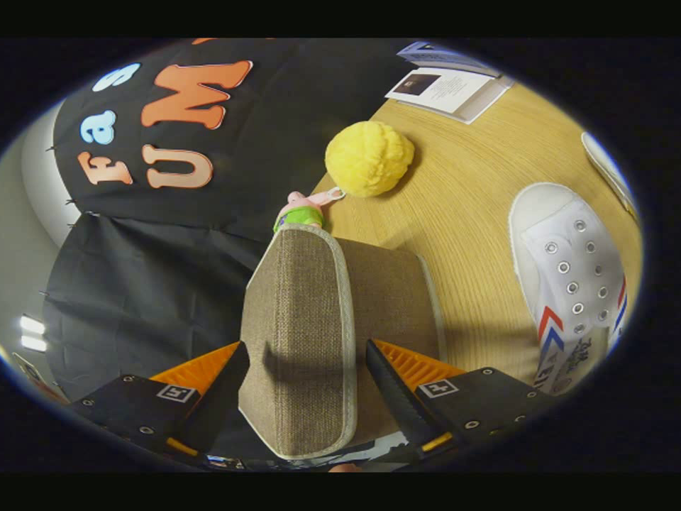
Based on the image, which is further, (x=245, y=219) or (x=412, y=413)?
(x=245, y=219)

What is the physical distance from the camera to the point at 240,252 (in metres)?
1.070

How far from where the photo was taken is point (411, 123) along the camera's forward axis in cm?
33.2

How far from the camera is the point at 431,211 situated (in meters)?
0.273

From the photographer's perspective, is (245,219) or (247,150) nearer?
(247,150)

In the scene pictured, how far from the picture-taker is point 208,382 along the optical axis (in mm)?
77

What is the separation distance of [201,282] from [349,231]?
0.825 metres

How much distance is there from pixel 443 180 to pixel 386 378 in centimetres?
26.2

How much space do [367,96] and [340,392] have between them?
0.710 m

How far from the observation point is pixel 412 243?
0.960 ft

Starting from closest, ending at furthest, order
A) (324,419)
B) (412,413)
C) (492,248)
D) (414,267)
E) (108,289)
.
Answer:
(412,413), (324,419), (492,248), (414,267), (108,289)

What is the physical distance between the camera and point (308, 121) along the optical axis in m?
0.566

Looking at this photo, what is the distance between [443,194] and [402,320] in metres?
0.179

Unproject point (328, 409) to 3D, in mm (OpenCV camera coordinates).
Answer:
(-3, 103, 108)

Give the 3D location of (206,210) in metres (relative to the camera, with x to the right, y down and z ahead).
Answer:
(-0.567, -0.232, 0.866)

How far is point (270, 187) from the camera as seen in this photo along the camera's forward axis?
2.649ft

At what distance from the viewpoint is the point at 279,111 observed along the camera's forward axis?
1.714 feet
